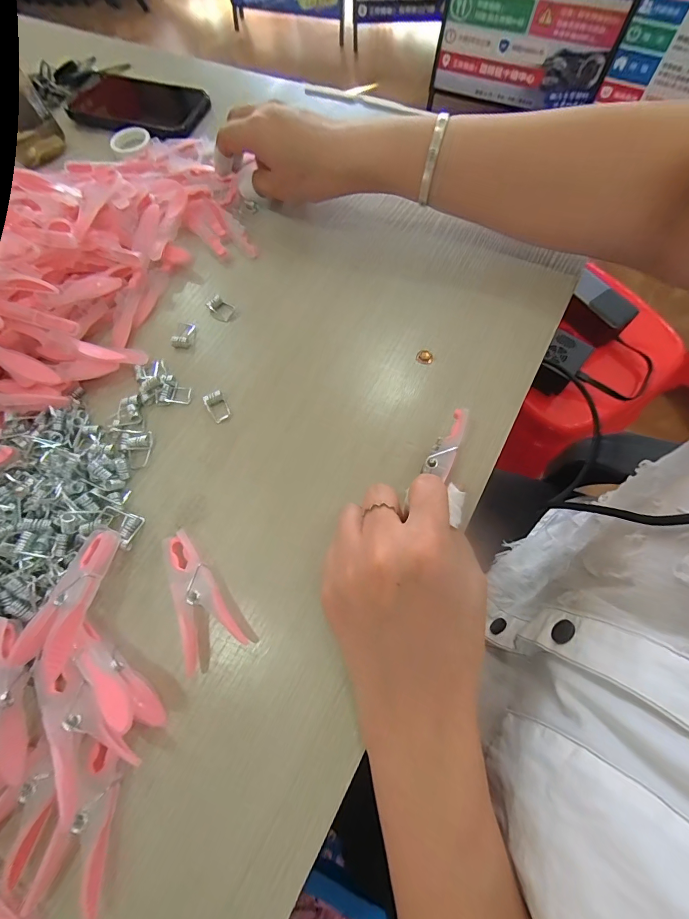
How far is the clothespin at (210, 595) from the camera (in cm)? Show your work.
Opposite edges: (180, 530), (248, 645)
True size across the line of sight ≈ 8.0 cm
Size in the image = √((248 − 180)² + (645 − 530)²) = 134 px
Focal length ≈ 380 px
Distance from the camera = focal length × true size / size in the image = 380 × 8.0 / 134 = 22.7 cm
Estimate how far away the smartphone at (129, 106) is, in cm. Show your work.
Opposite edges: (74, 95), (204, 117)
True size across the line of sight ≈ 14.5 cm
Size in the image = √((204 − 74)² + (117 − 95)²) = 132 px
Distance from the camera = focal length × true size / size in the image = 380 × 14.5 / 132 = 41.7 cm
